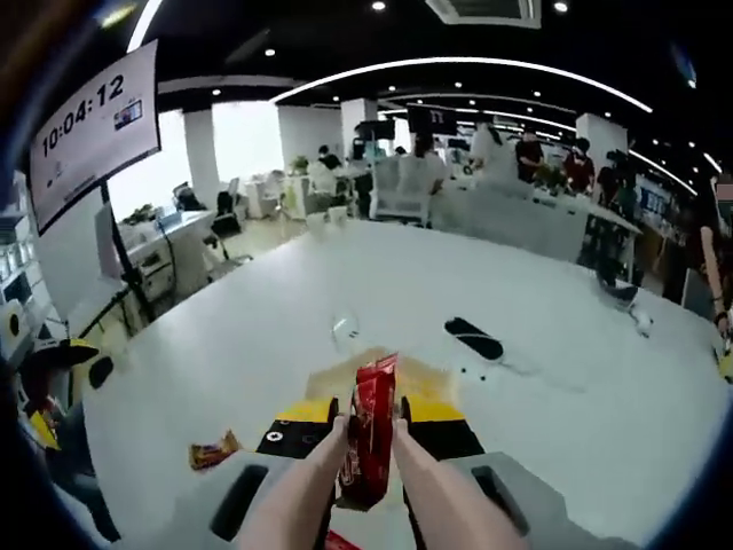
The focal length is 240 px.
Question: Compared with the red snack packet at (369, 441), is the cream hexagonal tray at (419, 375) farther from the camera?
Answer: Yes.

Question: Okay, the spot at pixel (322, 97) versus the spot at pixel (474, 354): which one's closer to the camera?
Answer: The spot at pixel (474, 354).

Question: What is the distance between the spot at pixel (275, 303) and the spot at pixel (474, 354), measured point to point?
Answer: 426 millimeters.

